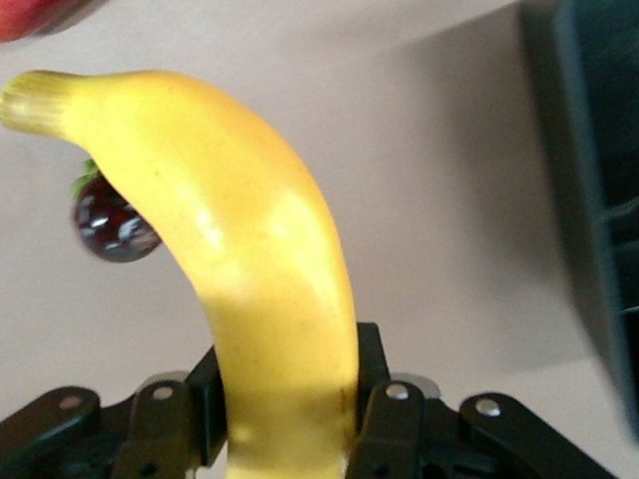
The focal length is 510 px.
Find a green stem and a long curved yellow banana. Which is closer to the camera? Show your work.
Green stem: at (86, 176), depth ≈ 31.4 cm
Long curved yellow banana: at (237, 275), depth ≈ 11.4 cm
Compare the depths: 11.4 < 31.4
Answer: long curved yellow banana
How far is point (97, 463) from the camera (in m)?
0.105
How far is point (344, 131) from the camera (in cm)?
32.5
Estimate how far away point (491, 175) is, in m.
0.328
